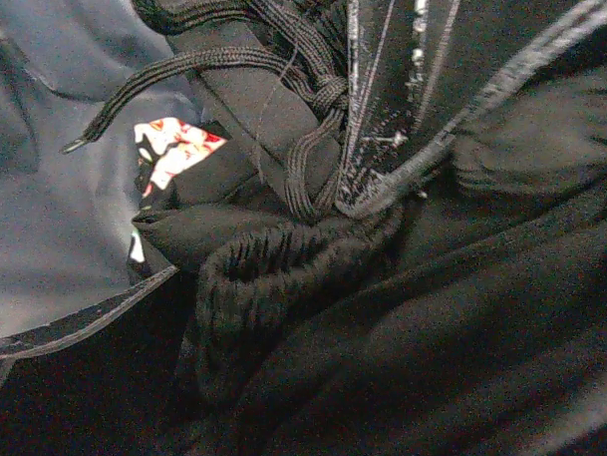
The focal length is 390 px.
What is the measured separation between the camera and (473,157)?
0.072m

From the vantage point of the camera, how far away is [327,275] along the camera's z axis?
0.091 metres

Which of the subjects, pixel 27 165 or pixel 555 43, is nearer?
pixel 555 43

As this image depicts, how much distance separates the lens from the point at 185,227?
104 mm

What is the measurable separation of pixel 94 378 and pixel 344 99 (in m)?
0.091

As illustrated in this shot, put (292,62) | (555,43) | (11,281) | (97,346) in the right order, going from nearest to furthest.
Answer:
(555,43) < (97,346) < (292,62) < (11,281)

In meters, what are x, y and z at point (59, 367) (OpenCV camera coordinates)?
(-0.044, 0.025, 0.070)

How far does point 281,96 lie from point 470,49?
48 millimetres

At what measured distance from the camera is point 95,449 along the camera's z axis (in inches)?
3.31

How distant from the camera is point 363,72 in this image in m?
0.096

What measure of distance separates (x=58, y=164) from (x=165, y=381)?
17.1 centimetres

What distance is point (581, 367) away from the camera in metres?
0.060

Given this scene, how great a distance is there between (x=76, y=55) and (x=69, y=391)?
0.210 m

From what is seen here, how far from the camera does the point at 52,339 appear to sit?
7.8cm

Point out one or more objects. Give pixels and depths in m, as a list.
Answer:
- red-and-white patterned scrap (176, 146): 0.239 m
- braided drawstring (331, 94): 0.104 m

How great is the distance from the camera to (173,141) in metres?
0.240

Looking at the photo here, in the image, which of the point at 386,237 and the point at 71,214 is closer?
the point at 386,237

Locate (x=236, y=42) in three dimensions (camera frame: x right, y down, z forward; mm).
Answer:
(-17, -49, 101)
